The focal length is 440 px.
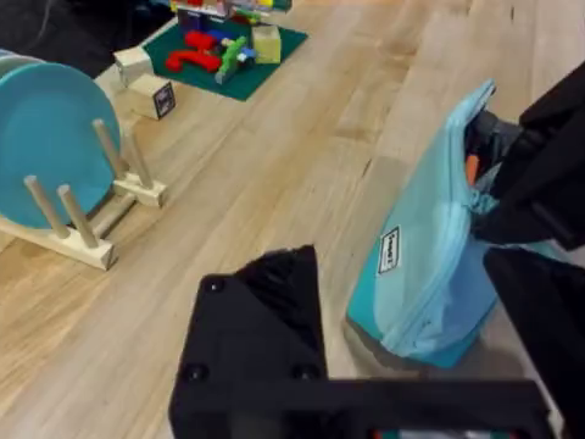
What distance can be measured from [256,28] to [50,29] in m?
1.860

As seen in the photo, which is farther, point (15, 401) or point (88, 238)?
point (88, 238)

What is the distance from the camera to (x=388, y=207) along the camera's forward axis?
14.73 inches

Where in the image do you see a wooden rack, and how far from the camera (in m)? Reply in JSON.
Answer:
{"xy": [89, 249], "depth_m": 0.318}

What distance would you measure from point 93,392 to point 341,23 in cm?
52.0

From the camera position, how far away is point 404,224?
0.962 ft

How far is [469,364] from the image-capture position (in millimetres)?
286

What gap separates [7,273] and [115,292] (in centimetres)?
8.1

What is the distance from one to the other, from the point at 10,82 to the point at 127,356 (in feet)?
0.605

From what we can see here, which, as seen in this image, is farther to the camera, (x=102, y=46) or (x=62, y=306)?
(x=102, y=46)

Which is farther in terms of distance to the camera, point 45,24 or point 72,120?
point 45,24

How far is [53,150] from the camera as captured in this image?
0.313m

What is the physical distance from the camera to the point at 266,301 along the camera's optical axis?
0.138 m

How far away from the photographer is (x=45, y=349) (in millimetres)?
286

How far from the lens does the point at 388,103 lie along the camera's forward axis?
474 millimetres

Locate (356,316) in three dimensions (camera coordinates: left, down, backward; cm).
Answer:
(-4.2, 6.4, -29.1)

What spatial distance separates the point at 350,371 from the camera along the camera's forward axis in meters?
0.282

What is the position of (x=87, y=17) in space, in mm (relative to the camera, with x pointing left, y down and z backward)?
(916, -900, -2009)
